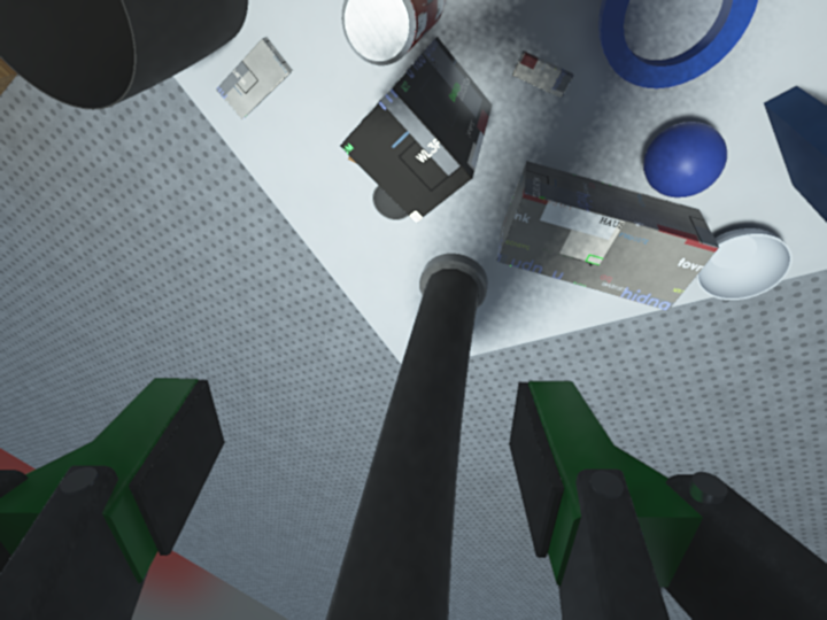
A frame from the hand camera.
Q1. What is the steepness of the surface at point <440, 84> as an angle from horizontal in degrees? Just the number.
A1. 90

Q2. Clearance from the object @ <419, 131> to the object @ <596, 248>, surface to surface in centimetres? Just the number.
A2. 6.8

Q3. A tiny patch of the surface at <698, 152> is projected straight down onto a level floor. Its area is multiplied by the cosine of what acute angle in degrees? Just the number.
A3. 35

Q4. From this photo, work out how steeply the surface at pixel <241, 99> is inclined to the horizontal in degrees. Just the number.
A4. 0

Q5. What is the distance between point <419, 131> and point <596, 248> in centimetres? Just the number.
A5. 23.1

